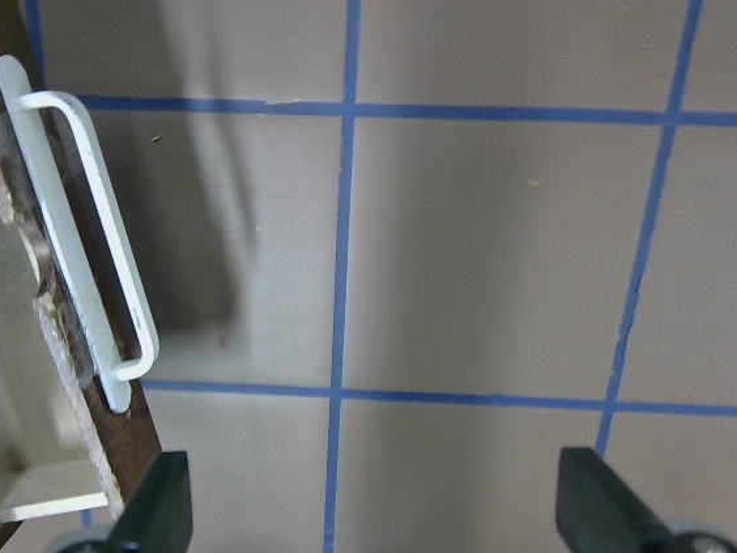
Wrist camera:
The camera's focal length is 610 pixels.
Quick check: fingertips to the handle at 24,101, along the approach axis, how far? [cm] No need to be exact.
18 centimetres.
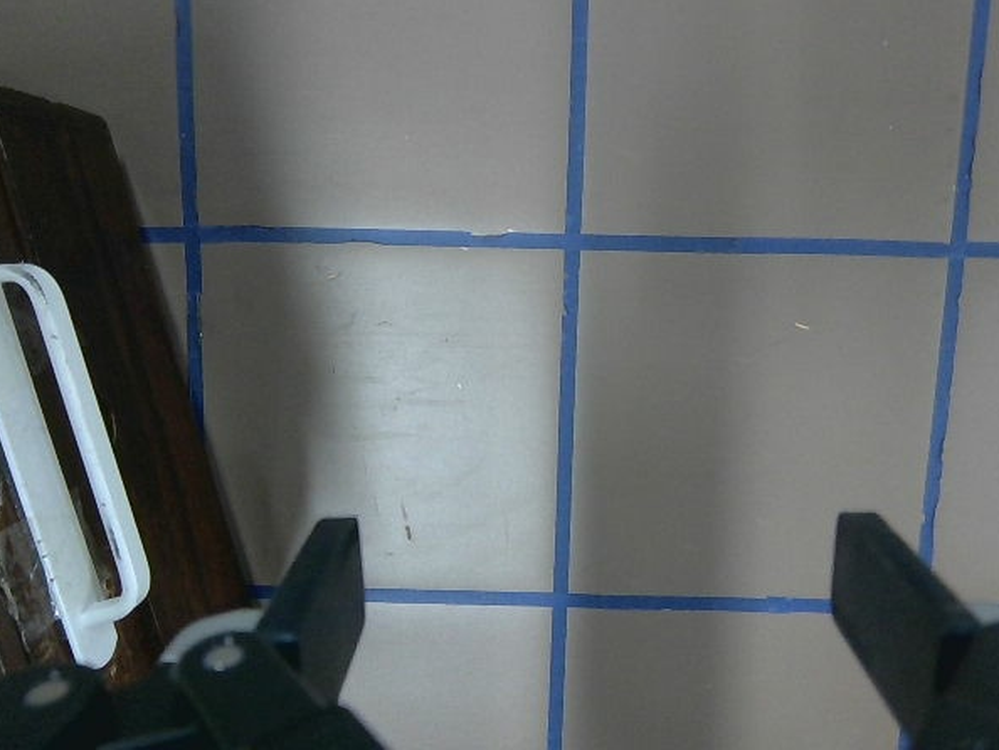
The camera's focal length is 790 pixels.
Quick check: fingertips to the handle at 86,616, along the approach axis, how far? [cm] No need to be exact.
15 centimetres.
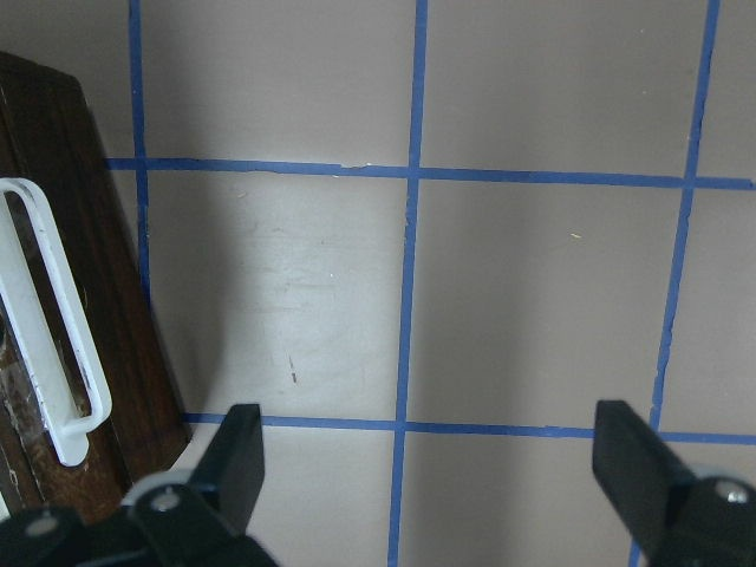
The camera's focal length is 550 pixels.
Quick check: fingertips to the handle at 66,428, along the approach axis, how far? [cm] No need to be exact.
16 centimetres.
